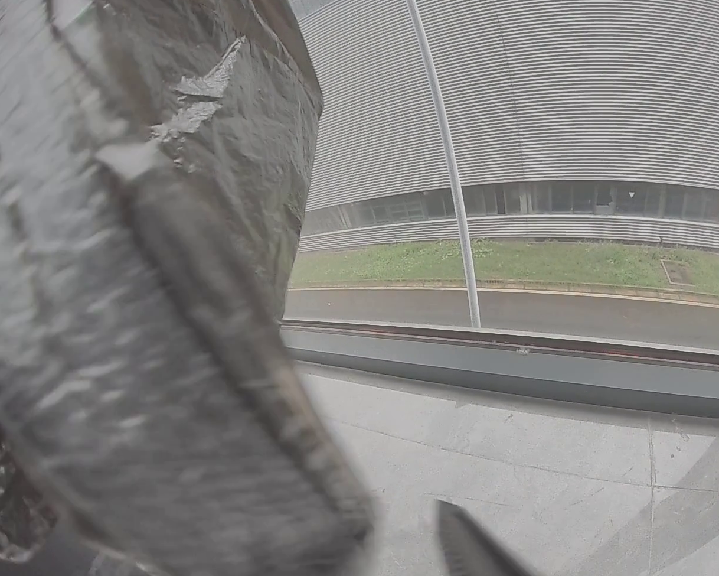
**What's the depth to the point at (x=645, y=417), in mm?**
about 314 millimeters

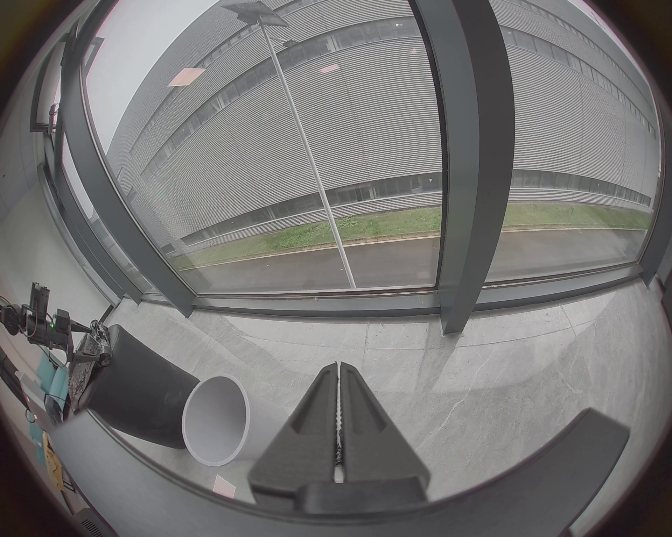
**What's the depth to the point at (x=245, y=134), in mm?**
about 384 millimeters

